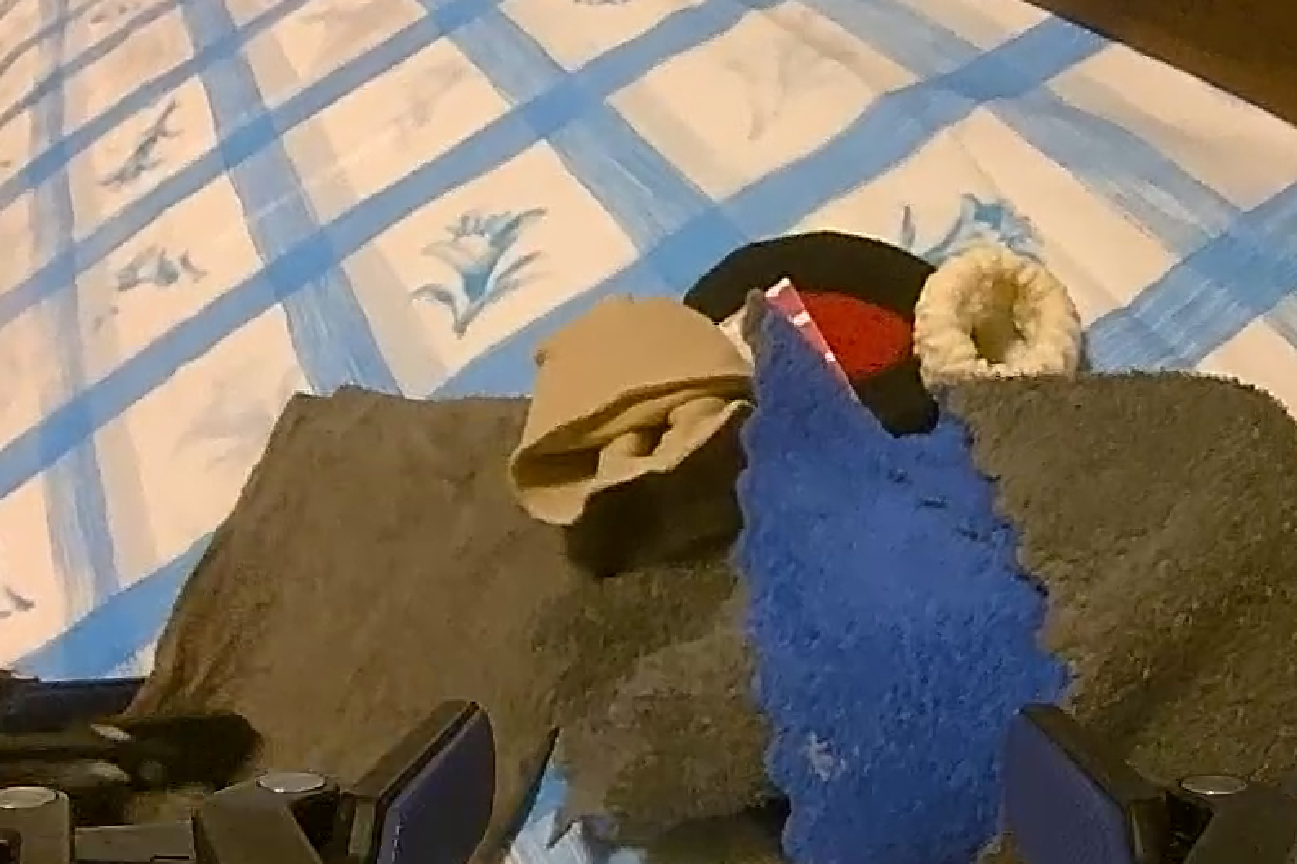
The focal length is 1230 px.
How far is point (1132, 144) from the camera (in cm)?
34.0
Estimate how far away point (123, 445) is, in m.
0.39
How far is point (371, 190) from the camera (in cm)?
44.2
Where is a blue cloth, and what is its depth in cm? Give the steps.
Location: (884, 611)
Edge pixels: (744, 638), (1039, 584)
Size in the image = sqrt((1039 - 744)**2 + (638 - 584)**2) = 300 px
Real size ~ 5.5 cm
Distance from the camera = focal length * real size / size in the image = 1230 * 5.5 / 300 = 22.6 cm
